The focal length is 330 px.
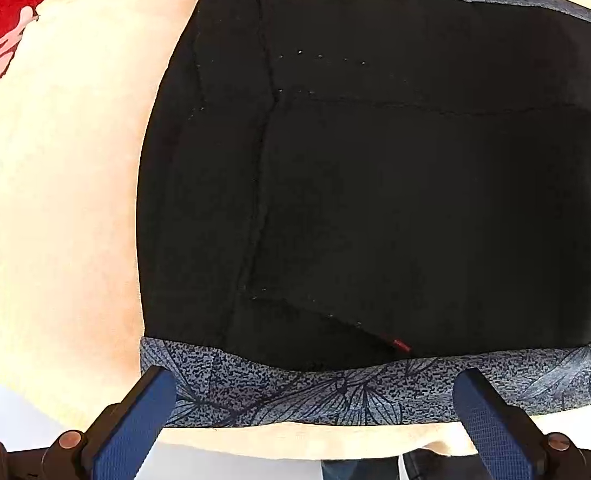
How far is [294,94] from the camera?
0.181 meters

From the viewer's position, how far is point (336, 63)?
0.187m

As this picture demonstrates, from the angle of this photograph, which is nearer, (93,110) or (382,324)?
(382,324)

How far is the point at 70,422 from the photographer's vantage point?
0.186 metres

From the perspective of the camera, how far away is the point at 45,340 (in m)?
0.192

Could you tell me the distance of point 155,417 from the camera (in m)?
0.091

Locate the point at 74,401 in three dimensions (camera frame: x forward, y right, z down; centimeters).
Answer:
(18.5, -16.6, 11.4)

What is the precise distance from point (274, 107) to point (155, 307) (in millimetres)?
128

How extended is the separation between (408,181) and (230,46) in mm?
144

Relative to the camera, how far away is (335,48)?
0.623 feet

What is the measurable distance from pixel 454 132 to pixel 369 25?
101mm

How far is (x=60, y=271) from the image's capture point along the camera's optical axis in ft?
0.648

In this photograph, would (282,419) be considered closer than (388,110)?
Yes

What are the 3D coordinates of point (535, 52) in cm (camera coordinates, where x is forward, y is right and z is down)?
(19.1, 19.5, -16.5)

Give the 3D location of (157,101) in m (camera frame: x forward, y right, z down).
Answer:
(0.190, -0.089, -0.091)

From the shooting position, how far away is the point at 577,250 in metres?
0.145

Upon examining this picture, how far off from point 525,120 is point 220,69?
207mm

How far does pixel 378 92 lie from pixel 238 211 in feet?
0.357

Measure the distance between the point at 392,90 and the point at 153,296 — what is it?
182 mm

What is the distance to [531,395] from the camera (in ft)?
0.461
